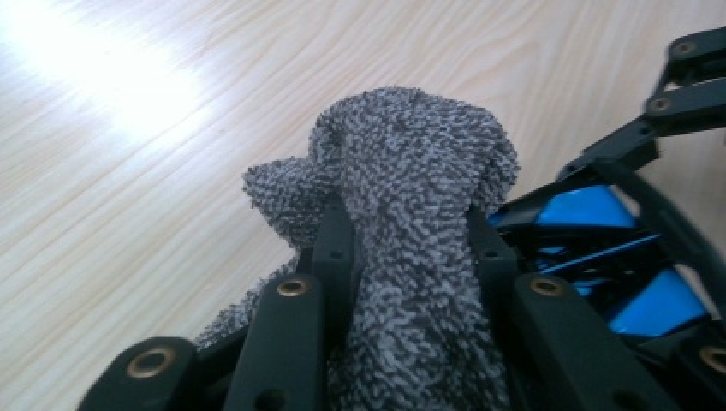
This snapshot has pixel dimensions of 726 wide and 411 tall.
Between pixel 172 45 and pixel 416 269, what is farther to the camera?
pixel 172 45

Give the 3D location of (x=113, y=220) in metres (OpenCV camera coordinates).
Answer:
(-0.111, 0.006, 0.165)

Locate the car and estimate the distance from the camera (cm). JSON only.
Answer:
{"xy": [589, 209], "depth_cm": 13.2}

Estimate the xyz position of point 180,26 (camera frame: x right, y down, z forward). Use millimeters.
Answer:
(-119, -117, 240)

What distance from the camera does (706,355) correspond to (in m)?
0.055

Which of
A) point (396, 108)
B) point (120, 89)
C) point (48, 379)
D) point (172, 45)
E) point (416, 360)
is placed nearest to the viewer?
point (416, 360)

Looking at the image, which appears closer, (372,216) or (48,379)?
(372,216)

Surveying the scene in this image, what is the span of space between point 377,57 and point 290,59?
0.052 meters

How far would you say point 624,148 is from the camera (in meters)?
0.139

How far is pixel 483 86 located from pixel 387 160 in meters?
0.152

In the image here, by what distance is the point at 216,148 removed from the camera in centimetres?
18.6

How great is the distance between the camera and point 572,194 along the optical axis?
13.5 cm

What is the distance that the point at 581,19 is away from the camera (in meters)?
0.243

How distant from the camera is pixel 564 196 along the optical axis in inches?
5.32

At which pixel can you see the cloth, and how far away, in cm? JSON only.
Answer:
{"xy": [411, 190], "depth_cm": 7.6}

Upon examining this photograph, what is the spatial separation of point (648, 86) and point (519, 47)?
0.244 ft

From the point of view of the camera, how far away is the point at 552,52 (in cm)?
22.4

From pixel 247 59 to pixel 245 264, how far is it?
5.27 inches

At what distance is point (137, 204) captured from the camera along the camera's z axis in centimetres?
16.9
